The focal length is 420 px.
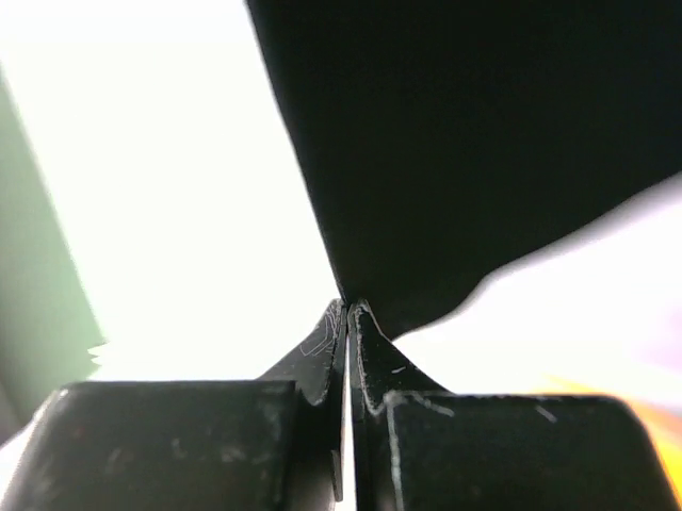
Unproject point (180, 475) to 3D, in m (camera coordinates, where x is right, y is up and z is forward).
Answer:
(-0.012, -0.016, 0.030)

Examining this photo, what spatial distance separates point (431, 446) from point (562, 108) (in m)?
0.19

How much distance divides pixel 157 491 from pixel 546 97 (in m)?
0.19

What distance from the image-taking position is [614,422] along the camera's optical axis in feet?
0.10

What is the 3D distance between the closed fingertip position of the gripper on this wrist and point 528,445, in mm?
119

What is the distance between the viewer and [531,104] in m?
0.17

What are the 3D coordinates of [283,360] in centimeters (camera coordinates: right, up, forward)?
(-1.4, -2.3, 9.1)

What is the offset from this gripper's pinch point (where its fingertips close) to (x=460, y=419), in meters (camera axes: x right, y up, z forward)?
(0.008, 0.006, -0.117)

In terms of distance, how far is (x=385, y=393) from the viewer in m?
0.07

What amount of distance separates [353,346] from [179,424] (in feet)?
0.24

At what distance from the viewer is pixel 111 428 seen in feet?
0.11

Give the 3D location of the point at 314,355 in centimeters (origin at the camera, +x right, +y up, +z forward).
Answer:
(-0.7, -2.2, 9.4)

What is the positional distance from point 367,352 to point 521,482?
6.6 centimetres

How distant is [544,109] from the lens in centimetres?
17.7

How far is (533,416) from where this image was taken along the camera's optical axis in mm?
32

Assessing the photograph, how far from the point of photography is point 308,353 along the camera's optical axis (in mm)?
94

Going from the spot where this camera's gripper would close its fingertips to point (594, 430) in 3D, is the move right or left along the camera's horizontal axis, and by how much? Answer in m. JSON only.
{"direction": "right", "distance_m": 0.018}

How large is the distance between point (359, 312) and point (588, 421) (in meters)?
0.10

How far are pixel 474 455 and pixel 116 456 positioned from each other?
0.03 meters

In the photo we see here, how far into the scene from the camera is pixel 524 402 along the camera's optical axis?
33mm

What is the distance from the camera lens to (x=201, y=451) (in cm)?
3.1
